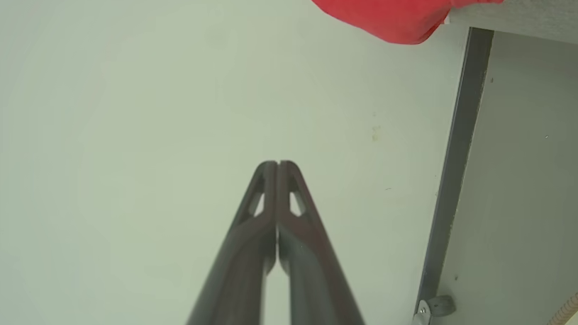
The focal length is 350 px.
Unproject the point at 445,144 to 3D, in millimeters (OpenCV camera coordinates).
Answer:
(316, -37, 699)

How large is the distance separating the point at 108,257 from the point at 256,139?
38.8 cm

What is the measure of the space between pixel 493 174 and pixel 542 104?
0.169 metres

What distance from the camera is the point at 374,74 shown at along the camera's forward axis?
611mm

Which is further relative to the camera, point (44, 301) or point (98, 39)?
point (44, 301)

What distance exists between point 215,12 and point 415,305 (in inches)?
33.43

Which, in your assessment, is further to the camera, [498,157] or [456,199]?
[456,199]

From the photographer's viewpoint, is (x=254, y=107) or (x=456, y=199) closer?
(x=254, y=107)

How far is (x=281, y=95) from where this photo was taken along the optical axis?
601 millimetres

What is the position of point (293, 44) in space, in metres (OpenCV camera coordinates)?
(0.007, -0.192, 0.565)

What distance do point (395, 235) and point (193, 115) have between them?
51.3 cm

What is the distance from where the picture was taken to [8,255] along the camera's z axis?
64.8 centimetres

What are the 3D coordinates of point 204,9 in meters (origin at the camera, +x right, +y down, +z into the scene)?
(-0.126, -0.230, 0.522)

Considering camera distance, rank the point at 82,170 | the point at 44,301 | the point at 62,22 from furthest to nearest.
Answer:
the point at 44,301 → the point at 82,170 → the point at 62,22

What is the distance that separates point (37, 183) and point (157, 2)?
0.375 m

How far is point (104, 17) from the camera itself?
0.505 m

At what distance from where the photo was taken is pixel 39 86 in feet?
1.741

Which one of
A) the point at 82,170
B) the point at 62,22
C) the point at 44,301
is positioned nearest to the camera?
the point at 62,22

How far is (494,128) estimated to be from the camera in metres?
0.639

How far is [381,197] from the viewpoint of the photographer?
0.736 metres

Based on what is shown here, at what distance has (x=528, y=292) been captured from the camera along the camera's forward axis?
1.941ft

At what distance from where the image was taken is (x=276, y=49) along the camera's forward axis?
1.854 feet

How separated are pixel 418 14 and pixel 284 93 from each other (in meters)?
0.416
